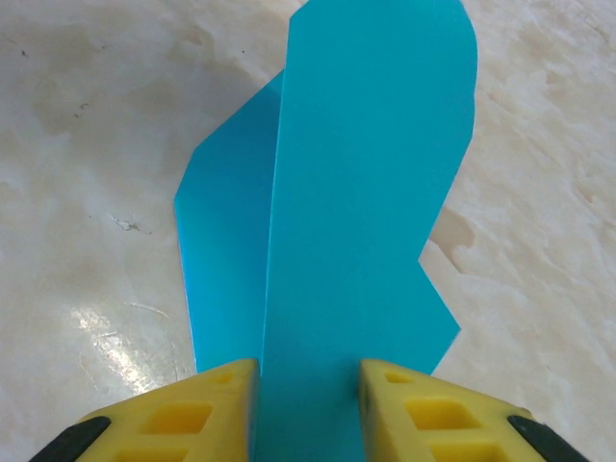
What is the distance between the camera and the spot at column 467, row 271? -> 16.3 centimetres
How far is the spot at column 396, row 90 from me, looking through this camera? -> 12.8 centimetres
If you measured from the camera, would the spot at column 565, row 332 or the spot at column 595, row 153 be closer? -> the spot at column 565, row 332
